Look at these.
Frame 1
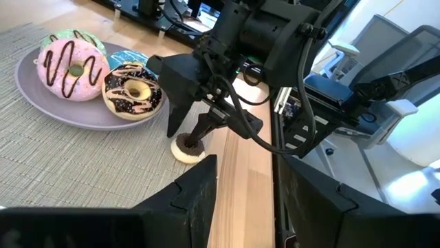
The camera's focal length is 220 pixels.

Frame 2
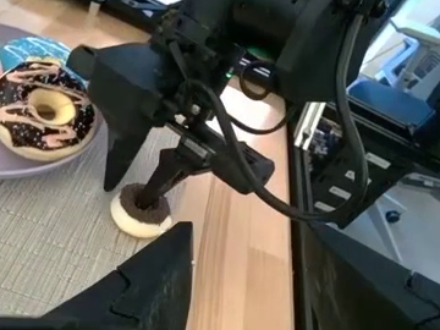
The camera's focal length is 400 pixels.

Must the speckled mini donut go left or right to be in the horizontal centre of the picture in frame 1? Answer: right
